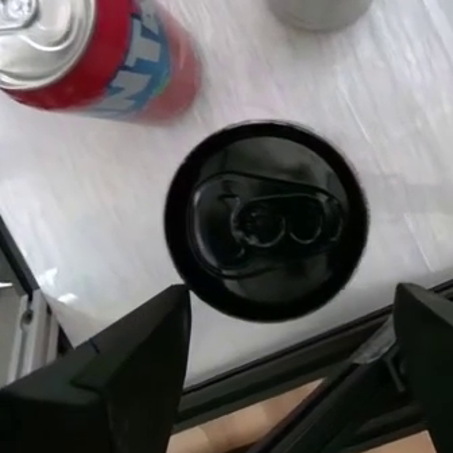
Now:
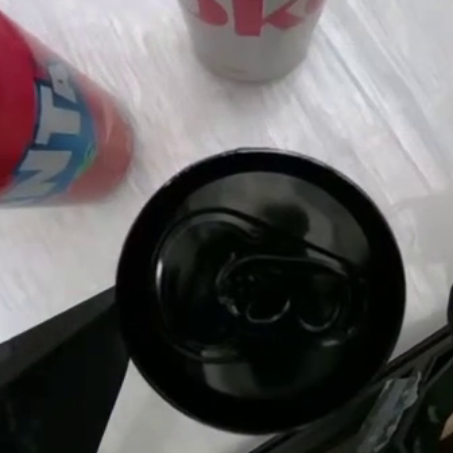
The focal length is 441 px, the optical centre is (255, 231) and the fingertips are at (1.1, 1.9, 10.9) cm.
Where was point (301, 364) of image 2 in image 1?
[297, 273]
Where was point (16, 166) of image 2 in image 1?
[109, 82]
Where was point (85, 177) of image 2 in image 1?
[158, 100]
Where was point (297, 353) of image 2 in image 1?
[293, 264]
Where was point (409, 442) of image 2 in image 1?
[396, 362]
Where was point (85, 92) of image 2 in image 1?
[166, 26]
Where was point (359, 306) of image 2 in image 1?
[337, 222]
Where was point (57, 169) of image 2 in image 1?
[138, 89]
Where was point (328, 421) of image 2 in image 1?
[342, 337]
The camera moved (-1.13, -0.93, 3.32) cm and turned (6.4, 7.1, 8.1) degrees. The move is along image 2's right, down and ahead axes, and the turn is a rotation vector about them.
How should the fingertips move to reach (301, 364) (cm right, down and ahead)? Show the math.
In image 1: (297, 273)
Lens distortion: small
With the camera's turn undone = (297, 273) rotated by (-6.4, -7.1, -8.1) degrees = (252, 320)
Shift in x = 252 − 301 = -49 px
Pixels from centre = 252 − 255 = -3 px
Depth = (focal length × move right − pixels from centre × move ahead) ÷ shift = (441 × (-1.13) − (-3) × 3.32) ÷ (-49) = (-498.33 − (-9.96)) ÷ (-49) = -488.37 ÷ (-49) = 10.0 cm
Right of the camera = (x − centre x) × depth ÷ focal length = (301 − 255) × 10.0 ÷ 441 = 1.0 cm
Down from the camera = (y − centre y) × depth ÷ focal length = (364 − 231) × 10.0 ÷ 441 = 3.0 cm
From the fingertips = (right, down, depth) − fingertips = (1.0, 3.0, 10.0) − (1.1, 1.9, 10.9) = (-0.1, 1.1, -0.9) cm
Between the fingers? yes
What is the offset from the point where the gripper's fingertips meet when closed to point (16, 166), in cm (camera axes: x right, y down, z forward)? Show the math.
In image 1: (109, 82)
Lens distortion: small
With the camera's turn undone = (109, 82) rotated by (-6.4, -7.1, -8.1) degrees = (34, 155)
Shift in x = 34 − 16 = 18 px
Pixels from centre = 34 − 255 = -221 px
Depth = (focal length × move right − pixels from centre × move ahead) ÷ shift = (441 × (-1.13) − (-221) × 3.32) ÷ 18 = (-498.33 − (-733.72)) ÷ 18 = 235.39 ÷ 18 = 13.1 cm
Right of the camera = (x − centre x) × depth ÷ focal length = (16 − 255) × 13.1 ÷ 441 = -7.1 cm
Down from the camera = (y − centre y) × depth ÷ focal length = (166 − 231) × 13.1 ÷ 441 = -1.9 cm
From the fingertips = (right, down, depth) − fingertips = (-7.1, -1.9, 13.1) − (1.1, 1.9, 10.9) = (-8.2, -3.8, 2.2) cm
Between the fingers? no
